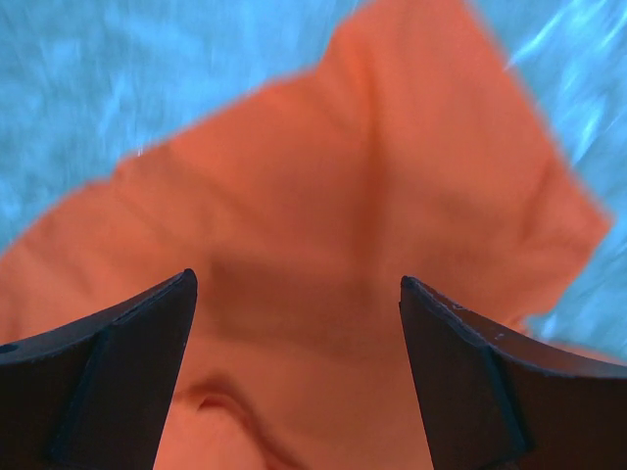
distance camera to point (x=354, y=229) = 179 millimetres.
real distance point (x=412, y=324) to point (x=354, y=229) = 59 millimetres.
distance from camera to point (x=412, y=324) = 133 millimetres.
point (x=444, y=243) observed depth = 185 millimetres.
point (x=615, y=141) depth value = 188 millimetres.
